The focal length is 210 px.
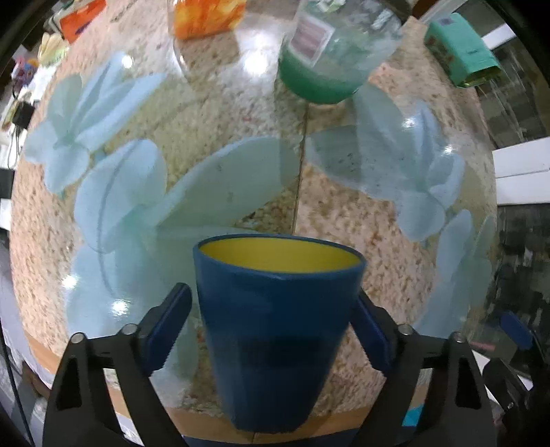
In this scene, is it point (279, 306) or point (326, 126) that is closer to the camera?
point (279, 306)

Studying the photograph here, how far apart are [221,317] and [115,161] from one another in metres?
0.137

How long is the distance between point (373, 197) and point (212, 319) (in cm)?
13.6

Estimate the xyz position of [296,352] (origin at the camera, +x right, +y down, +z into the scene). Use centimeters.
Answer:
(0.9, 4.4, 6.5)

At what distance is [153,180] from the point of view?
4.88 inches

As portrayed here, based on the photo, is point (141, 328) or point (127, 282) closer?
point (141, 328)

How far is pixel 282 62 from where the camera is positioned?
111 millimetres

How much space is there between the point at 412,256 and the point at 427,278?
0.112 feet

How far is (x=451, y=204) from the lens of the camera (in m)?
0.158

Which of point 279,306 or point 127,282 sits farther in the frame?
point 127,282

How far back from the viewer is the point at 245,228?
0.133m

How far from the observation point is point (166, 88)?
122 millimetres

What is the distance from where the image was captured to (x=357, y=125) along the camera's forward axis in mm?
141

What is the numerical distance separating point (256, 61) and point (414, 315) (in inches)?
10.36

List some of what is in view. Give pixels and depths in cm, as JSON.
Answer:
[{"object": "blue cup", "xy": [275, 330], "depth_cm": 6.2}]

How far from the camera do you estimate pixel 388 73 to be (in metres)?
0.146

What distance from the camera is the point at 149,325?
0.231ft

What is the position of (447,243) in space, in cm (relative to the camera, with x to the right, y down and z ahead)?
(17.9, 1.5, 15.8)
